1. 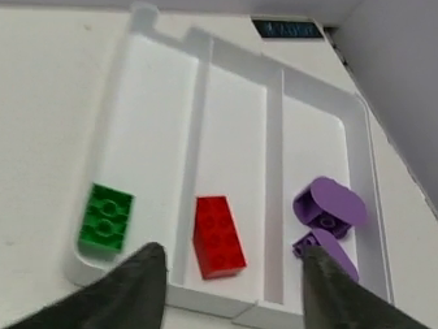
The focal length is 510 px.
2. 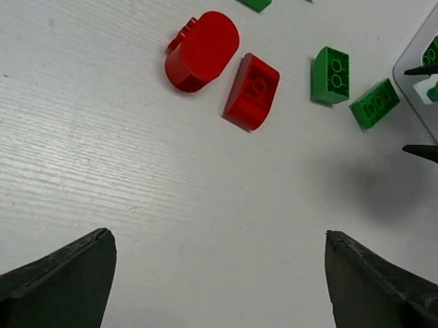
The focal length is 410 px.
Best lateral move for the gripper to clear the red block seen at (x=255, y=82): left.
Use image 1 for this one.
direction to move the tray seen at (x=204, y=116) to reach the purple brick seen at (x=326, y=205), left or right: right
